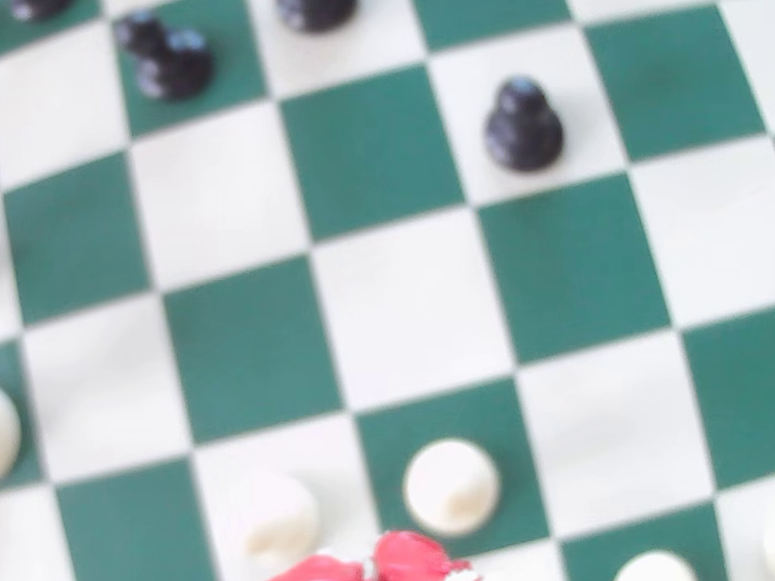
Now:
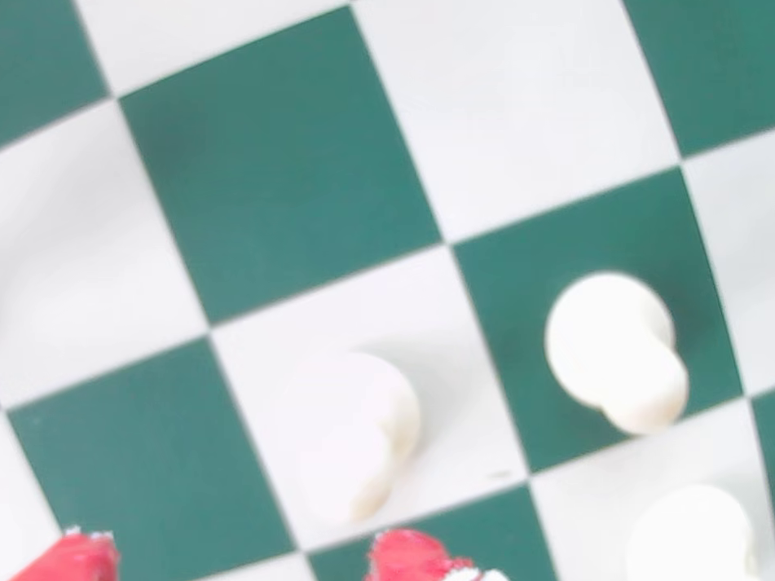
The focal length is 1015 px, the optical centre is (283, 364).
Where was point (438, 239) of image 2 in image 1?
[344, 408]
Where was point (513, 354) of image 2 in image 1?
[385, 489]
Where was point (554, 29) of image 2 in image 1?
[438, 275]
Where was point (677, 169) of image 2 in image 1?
[512, 375]
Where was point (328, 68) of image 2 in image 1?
[291, 289]
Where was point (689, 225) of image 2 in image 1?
[516, 414]
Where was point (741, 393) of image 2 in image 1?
[550, 535]
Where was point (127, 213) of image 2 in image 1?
[154, 367]
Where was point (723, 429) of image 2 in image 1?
[535, 559]
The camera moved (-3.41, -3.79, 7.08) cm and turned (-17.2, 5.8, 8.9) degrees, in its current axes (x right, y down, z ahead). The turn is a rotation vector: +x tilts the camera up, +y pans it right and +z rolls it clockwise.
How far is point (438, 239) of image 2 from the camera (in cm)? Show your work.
Match in image 1: (344, 408)
Lens distortion: small
Without the rotation = (344, 408) rotated by (17.2, -5.8, -8.9) degrees = (223, 96)
Shift in x = 223 - 438 = -215 px
Pixels from centre = 223 - 283 = -60 px
Depth = (focal length * move right - pixels from centre * move ahead) / shift = (1015 * (-3.41) - (-60) * 7.08) / (-215) = (-3461.15 - (-424.8)) / (-215) = -3036.35 / (-215) = 14.1 cm
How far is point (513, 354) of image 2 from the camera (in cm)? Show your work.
Match in image 1: (385, 489)
Lens distortion: small
Without the rotation = (385, 489) rotated by (17.2, -5.8, -8.9) degrees = (276, 173)
Shift in x = 276 - 513 = -237 px
Pixels from centre = 276 - 283 = -7 px
Depth = (focal length * move right - pixels from centre * move ahead) / shift = (1015 * (-3.41) - (-7) * 7.08) / (-237) = (-3461.15 - (-49.56)) / (-237) = -3411.59 / (-237) = 14.4 cm
